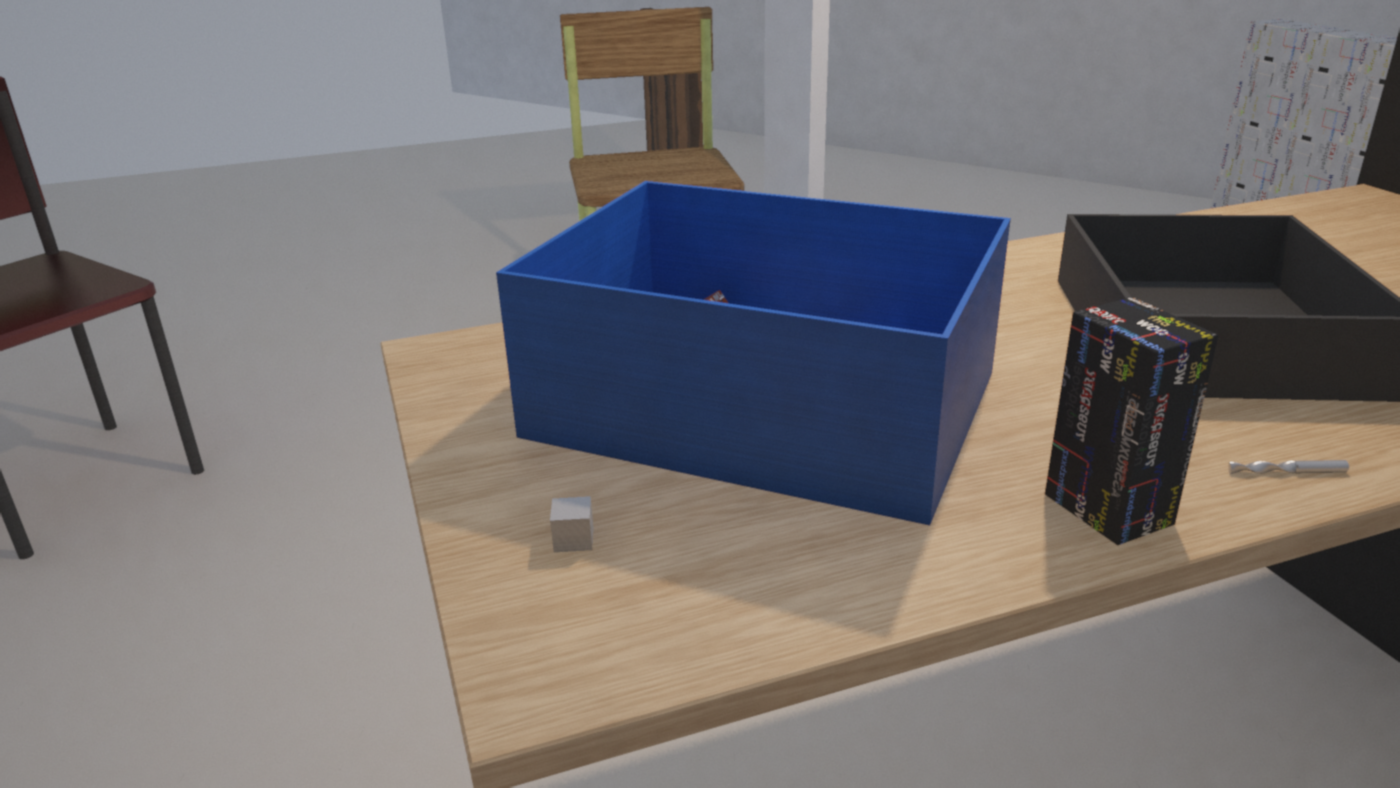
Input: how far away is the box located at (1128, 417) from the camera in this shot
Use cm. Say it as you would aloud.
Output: seventy-eight centimetres
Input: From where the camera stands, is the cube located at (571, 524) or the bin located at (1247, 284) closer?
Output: the cube
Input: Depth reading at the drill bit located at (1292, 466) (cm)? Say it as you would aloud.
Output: ninety-one centimetres
